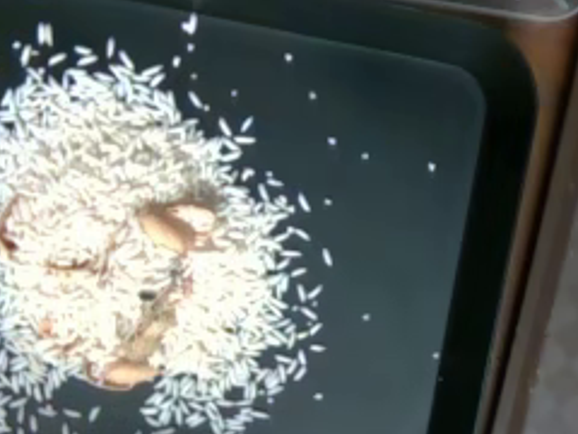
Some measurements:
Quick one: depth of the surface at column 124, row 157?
0.281m
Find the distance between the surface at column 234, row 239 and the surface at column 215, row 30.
0.071m
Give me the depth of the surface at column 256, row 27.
0.276m
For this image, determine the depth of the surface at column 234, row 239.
0.280m
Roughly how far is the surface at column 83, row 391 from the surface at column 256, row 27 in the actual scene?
0.139m
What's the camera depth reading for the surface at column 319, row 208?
0.279m
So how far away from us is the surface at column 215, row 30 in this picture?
0.277m
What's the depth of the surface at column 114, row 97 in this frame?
0.282m
